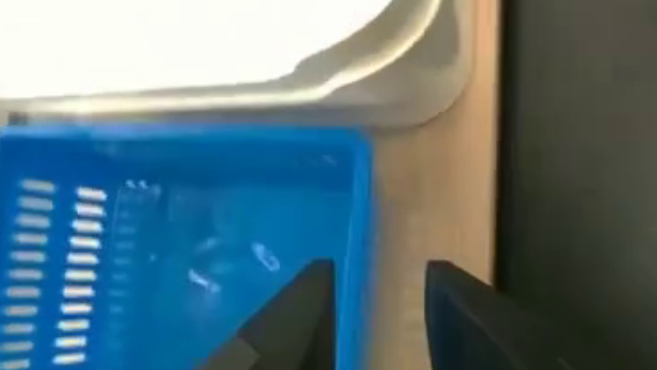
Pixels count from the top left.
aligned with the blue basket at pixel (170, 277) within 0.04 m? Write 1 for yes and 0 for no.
0
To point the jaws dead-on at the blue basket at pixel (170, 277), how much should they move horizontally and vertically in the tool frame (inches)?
3.0 in left / 2.5 in down.
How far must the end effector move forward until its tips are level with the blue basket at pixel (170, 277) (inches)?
4.6 in.
